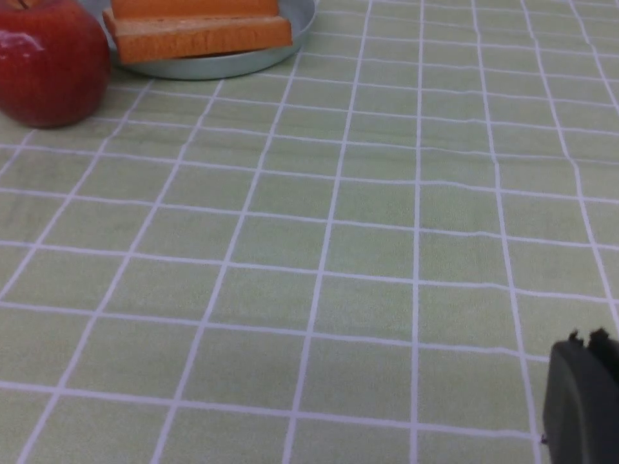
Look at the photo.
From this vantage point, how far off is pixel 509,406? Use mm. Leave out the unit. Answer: 229
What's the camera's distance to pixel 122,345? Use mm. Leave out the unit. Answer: 257
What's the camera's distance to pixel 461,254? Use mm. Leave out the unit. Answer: 293
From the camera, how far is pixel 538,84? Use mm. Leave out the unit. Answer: 425
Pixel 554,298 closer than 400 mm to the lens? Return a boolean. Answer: True
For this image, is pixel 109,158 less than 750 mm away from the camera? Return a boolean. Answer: True
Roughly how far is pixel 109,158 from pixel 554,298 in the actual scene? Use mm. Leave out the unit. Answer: 260
